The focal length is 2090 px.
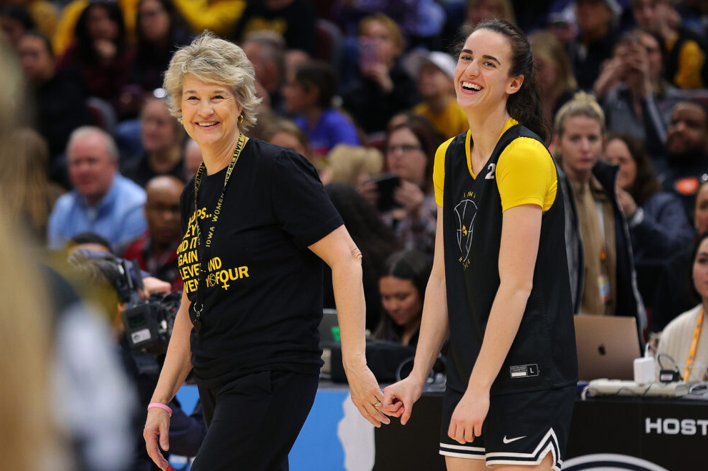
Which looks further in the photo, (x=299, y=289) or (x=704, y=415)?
(x=704, y=415)

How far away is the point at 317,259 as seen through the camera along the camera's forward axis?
20.9 ft

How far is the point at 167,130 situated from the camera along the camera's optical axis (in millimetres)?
16530

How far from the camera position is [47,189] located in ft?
52.8

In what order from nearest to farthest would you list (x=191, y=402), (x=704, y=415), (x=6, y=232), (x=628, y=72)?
(x=6, y=232) < (x=704, y=415) < (x=191, y=402) < (x=628, y=72)

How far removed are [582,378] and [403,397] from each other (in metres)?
2.77

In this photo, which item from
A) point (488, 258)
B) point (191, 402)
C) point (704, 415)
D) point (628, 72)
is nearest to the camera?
point (488, 258)

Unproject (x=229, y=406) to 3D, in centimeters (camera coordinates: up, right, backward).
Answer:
(-50, -36, -610)

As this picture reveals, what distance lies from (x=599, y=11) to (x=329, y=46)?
11.2ft

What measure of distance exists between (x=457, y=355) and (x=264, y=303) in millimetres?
593

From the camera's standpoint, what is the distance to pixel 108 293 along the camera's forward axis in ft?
28.1

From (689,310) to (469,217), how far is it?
5.17 m

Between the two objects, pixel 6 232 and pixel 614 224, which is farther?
pixel 614 224

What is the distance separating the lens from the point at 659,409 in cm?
785

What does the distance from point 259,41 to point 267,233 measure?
11723mm

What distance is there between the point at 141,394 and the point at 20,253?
6.57 meters

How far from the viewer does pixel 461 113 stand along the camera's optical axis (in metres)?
16.3

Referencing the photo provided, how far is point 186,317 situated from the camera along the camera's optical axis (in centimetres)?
671

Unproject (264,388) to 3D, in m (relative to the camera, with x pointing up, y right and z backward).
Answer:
(-0.44, -0.26, -6.07)

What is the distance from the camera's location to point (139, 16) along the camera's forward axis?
65.9ft

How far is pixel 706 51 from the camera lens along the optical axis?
55.5 ft

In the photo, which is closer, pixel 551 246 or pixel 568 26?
pixel 551 246

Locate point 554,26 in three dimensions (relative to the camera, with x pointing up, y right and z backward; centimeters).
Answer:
(176, 168, -1750)
